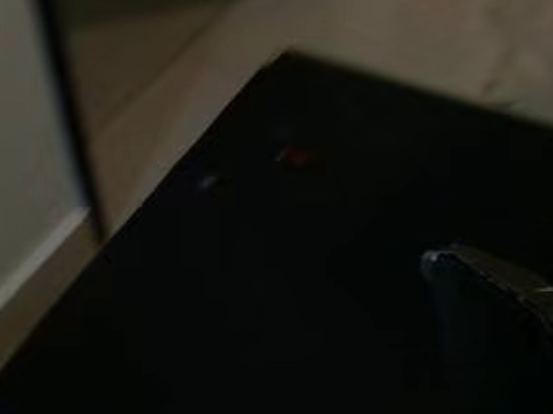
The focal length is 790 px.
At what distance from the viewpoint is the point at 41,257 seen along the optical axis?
963 millimetres

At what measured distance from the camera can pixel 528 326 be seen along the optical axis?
3.60 inches

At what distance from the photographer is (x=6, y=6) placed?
0.762 metres

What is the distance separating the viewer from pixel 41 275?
3.188 feet

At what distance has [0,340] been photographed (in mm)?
941

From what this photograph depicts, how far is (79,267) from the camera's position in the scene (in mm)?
1045
